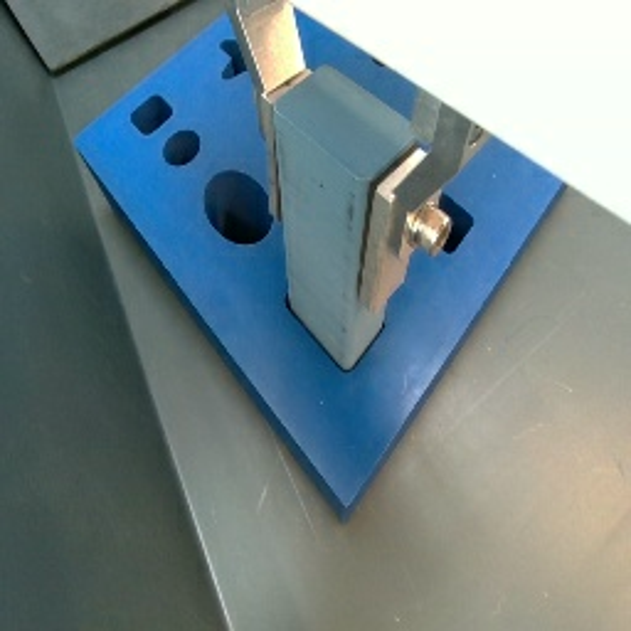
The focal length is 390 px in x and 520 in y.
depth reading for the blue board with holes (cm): 24.3
